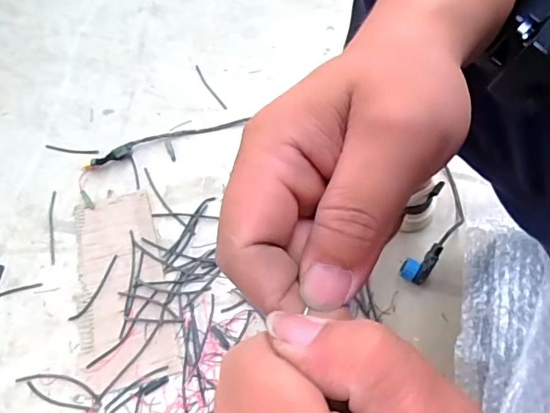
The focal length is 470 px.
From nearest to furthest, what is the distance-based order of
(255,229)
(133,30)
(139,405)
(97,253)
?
(255,229) → (139,405) → (97,253) → (133,30)

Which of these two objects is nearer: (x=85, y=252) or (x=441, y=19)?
(x=441, y=19)

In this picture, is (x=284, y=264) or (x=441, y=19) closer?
(x=284, y=264)

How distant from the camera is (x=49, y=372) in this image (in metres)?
0.68

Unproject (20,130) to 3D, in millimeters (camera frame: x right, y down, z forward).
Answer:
(-462, -138, 844)

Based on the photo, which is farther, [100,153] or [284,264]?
[100,153]

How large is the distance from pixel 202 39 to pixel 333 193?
33.56 inches

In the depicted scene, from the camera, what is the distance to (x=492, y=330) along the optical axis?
496 mm

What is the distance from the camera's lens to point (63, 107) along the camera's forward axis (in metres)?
0.86

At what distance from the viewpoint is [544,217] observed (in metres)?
0.41

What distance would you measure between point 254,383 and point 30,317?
0.70 metres

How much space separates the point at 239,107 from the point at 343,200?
744 mm

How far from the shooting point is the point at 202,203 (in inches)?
30.00

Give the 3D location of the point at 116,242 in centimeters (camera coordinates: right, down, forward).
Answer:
(-25.4, 5.7, 74.5)

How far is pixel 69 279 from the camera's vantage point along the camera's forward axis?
28.73 inches

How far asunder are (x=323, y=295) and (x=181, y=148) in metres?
0.71

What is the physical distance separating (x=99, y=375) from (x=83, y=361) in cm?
3.3

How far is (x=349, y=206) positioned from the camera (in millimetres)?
139

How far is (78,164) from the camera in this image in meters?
0.81

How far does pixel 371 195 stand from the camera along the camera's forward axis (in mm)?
138

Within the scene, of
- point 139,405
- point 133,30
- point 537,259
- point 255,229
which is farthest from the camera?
point 133,30

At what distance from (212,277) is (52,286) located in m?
0.25

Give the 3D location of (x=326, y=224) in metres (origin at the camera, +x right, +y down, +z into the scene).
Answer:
(0.016, 0.006, 0.143)
